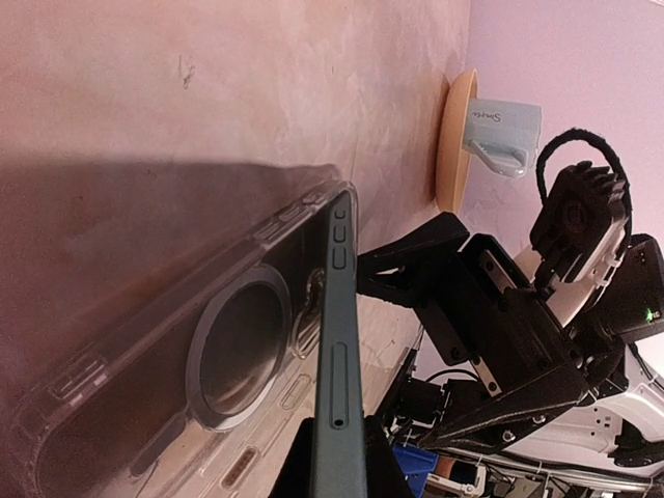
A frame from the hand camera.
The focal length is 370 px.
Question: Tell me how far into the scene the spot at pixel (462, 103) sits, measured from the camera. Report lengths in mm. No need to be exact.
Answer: About 343 mm.

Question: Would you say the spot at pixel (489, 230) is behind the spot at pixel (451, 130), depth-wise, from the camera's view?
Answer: Yep.

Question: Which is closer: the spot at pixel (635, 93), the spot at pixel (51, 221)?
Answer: The spot at pixel (51, 221).

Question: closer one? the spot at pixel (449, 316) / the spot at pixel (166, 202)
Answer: The spot at pixel (166, 202).

